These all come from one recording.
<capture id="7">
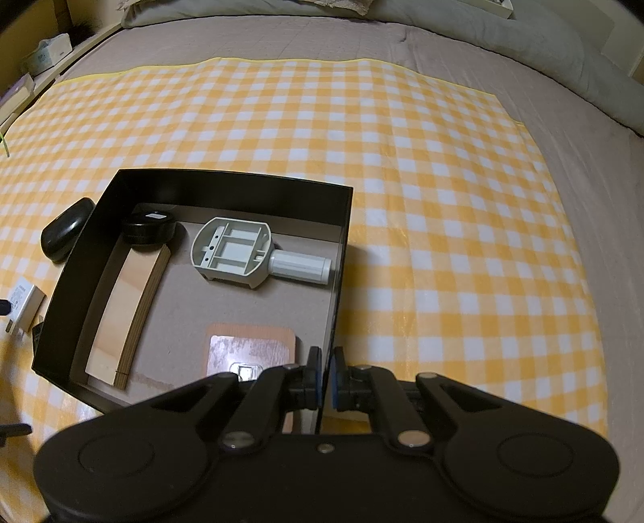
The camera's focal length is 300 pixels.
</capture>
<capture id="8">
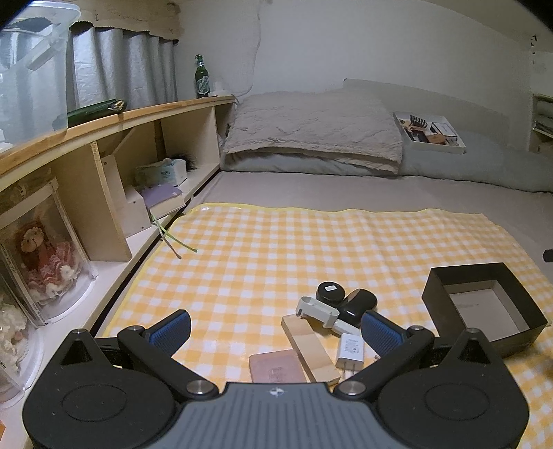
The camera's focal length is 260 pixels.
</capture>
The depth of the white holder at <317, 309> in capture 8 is 36.6 centimetres.
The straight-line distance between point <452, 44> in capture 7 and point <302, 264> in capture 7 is 76.1 centimetres.
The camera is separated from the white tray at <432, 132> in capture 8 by 98.0 centimetres.
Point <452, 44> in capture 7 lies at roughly 54.6 centimetres from the camera.
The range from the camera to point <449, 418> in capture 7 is 6.2 centimetres.
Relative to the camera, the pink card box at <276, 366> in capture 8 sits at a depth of 30.3 centimetres.
